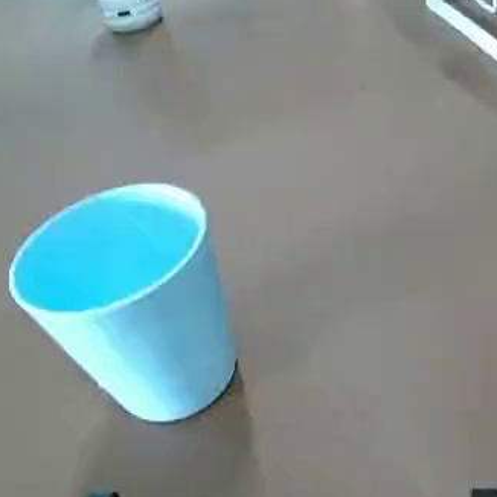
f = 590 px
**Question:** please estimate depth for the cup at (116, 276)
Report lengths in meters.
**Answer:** 0.270 m

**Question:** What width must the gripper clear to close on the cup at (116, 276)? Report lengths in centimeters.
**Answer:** 10.0 cm

